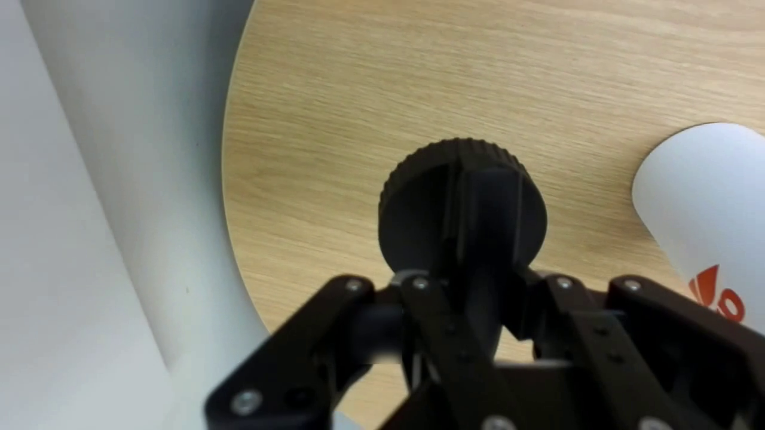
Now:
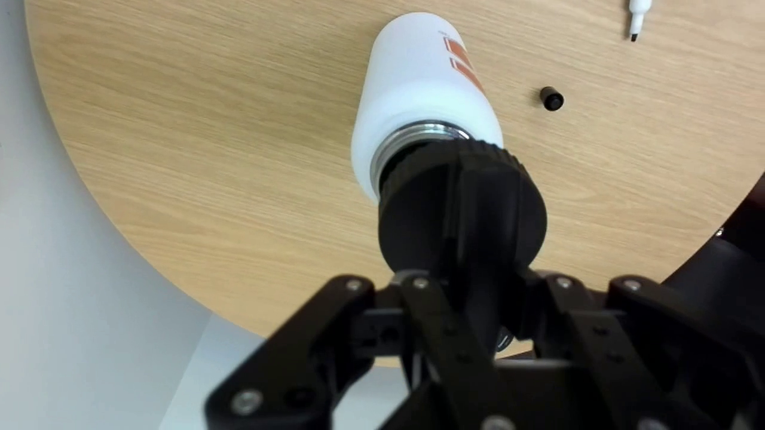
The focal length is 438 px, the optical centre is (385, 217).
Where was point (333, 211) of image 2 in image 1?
hidden
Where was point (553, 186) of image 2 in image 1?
out of view
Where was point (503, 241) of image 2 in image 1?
on the gripper
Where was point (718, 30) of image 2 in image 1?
out of view
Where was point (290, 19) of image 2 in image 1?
[535, 139]
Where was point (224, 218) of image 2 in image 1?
hidden
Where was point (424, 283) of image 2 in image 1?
on the gripper
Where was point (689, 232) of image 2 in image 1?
out of view
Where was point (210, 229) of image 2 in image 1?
hidden
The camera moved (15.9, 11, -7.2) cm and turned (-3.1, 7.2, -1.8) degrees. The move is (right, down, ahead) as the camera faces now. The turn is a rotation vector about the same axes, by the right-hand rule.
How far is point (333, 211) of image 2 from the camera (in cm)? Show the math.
Same point in image 1: hidden, so can't triangulate
Depth ≈ 52.7 cm
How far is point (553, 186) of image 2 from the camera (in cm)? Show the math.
Same point in image 1: out of view, so can't triangulate
Depth ≈ 49.4 cm
